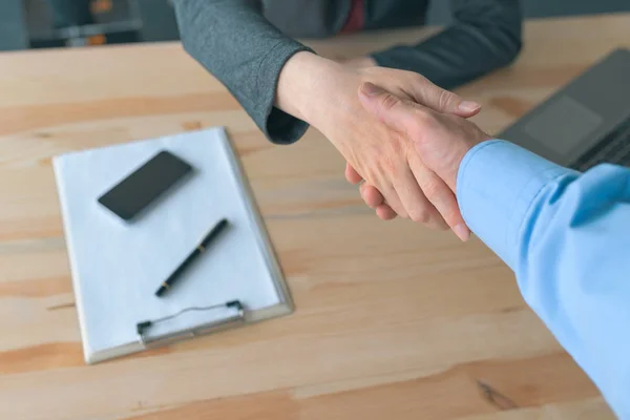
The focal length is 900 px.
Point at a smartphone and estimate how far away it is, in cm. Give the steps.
Position in the image: (145, 185)
Edge pixels: (109, 209), (182, 160)
Span in the image = √((182 − 109)² + (209 − 160)²) = 88 px
True span ≈ 10.7 cm
Depth = focal length × true span ÷ span in the image = 900 × 10.7 ÷ 88 = 109.4 cm
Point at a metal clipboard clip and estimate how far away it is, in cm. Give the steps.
Position in the image: (190, 331)
Edge pixels: (138, 337), (244, 313)
Span in the image = √((244 − 138)² + (337 − 313)²) = 109 px
True span ≈ 12.0 cm
Depth = focal length × true span ÷ span in the image = 900 × 12.0 ÷ 109 = 99.1 cm
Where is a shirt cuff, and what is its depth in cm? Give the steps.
Position in the image: (501, 192)
Edge pixels: (489, 247), (511, 143)
Span in the image = √((511 − 489)² + (247 − 143)²) = 106 px
True span ≈ 10.5 cm
Depth = focal length × true span ÷ span in the image = 900 × 10.5 ÷ 106 = 89.2 cm
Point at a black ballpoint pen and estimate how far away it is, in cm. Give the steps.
Position in the image: (191, 257)
Edge pixels: (156, 295), (226, 219)
Span in the image = √((226 − 156)² + (295 − 219)²) = 103 px
True span ≈ 11.7 cm
Depth = focal length × true span ÷ span in the image = 900 × 11.7 ÷ 103 = 102.2 cm
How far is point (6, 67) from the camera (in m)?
1.218
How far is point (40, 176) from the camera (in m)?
1.110
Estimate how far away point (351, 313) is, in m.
1.026
